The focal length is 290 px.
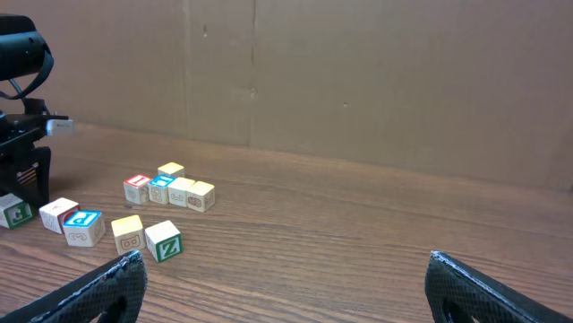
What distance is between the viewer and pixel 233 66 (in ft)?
1.926

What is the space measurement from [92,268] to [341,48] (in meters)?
0.506

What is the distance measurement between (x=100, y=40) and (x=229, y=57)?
29.0 centimetres

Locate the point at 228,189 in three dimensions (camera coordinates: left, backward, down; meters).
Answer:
(0.091, -0.482, 0.049)

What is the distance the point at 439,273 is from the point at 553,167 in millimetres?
671

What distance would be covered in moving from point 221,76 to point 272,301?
0.454 meters

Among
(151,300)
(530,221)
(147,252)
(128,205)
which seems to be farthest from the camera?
(530,221)

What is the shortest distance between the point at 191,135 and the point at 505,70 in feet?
2.067

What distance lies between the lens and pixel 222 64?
588 millimetres

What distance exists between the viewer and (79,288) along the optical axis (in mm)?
67

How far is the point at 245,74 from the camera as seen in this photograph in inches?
23.20

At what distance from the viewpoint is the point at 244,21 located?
0.548 meters

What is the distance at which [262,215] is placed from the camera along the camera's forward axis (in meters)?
0.425

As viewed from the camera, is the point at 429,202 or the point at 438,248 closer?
the point at 438,248

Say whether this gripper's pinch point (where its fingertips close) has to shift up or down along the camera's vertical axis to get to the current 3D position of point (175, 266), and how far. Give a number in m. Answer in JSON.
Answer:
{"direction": "down", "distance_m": 0.084}

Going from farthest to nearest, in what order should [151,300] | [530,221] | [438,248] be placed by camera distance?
[530,221]
[438,248]
[151,300]

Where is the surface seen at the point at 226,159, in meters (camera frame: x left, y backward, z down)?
(0.114, -0.584, -0.002)

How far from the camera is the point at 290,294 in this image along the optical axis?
1.001 ft

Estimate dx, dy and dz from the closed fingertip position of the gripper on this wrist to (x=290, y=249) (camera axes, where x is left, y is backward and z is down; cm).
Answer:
(-0.9, -27.1, 7.8)

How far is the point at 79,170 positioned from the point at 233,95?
312mm

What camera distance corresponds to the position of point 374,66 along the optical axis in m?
0.542

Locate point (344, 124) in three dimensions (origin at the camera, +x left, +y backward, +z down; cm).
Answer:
(-12.3, -59.5, -7.3)

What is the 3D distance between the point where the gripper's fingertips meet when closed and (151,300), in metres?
0.253

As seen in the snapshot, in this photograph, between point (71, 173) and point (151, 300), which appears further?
point (71, 173)

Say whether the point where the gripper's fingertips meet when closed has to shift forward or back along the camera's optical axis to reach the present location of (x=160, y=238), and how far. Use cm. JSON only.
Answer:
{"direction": "forward", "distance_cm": 22.8}

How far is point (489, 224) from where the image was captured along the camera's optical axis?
452 millimetres

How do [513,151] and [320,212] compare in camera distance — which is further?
[513,151]
